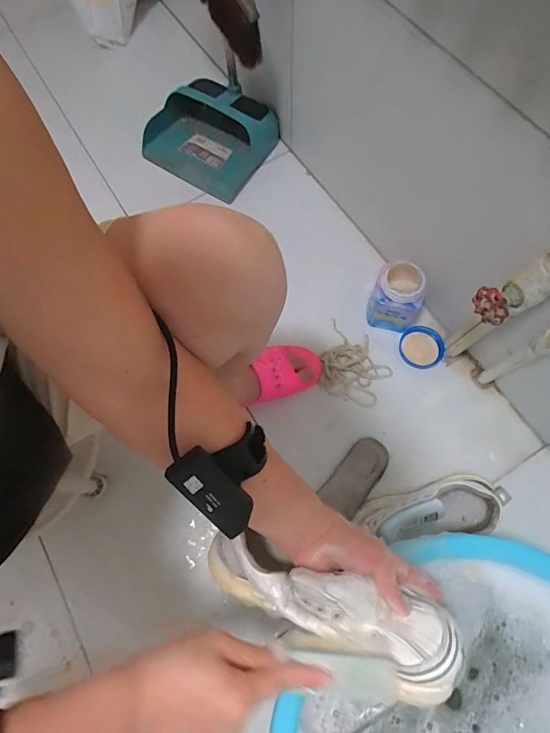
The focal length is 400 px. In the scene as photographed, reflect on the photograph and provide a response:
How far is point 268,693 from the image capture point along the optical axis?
31.5 centimetres

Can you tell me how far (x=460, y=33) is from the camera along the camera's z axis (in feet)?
1.273

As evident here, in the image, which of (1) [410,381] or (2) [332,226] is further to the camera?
(2) [332,226]

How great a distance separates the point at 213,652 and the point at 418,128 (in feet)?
2.348

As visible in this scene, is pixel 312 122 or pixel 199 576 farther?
pixel 312 122

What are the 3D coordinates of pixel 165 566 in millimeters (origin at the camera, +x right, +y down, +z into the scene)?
(-176, 322, 636)

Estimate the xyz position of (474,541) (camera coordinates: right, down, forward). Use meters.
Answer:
(0.236, 0.208, 0.468)

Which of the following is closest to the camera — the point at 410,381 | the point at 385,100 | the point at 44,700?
the point at 44,700

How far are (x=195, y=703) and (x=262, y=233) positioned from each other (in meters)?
0.361

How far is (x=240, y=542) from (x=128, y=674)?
137mm

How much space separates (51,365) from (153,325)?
0.071 metres

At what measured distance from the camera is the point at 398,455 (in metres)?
0.665

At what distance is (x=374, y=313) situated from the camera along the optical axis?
2.327 feet

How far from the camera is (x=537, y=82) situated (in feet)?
1.208

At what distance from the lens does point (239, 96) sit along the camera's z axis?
812mm

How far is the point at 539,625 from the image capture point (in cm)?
44.1

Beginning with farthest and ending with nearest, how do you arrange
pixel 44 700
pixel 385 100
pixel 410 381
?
1. pixel 410 381
2. pixel 385 100
3. pixel 44 700

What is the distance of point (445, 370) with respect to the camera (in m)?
0.715

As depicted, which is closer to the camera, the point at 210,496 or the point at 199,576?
the point at 210,496

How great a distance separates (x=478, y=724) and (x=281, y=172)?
3.066 feet

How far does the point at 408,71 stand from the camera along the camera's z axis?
0.527m

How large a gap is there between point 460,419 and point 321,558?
41.7 centimetres

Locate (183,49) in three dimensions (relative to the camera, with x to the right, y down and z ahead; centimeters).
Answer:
(-22.2, -77.3, 96.3)
